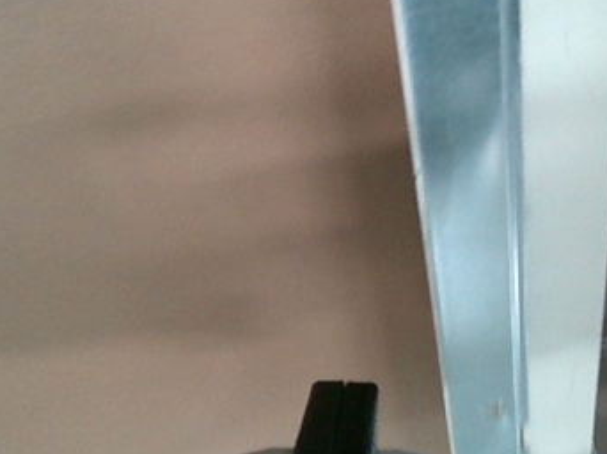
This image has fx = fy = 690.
Is the surface at 126,132 further back in the scene than the oven door at 462,155? -> yes
What's the front-to-back distance from the surface at 336,149 to the surface at 151,277, relative to the camera? -> The surface at 151,277 is more remote from the camera than the surface at 336,149 by 2.9 centimeters.
Is the surface at 568,144 or the surface at 403,140 the nearer one? -> In the comparison between the surface at 568,144 and the surface at 403,140, the closer to the camera is the surface at 568,144.
Distance of the surface at 126,132 relative to the oven door at 462,155? -> The distance from the oven door at 462,155 to the surface at 126,132 is 8.2 centimeters.
Find the distance between the surface at 121,321 and the camera. -> From where the picture was taken, the surface at 121,321 is about 20.7 centimeters away.
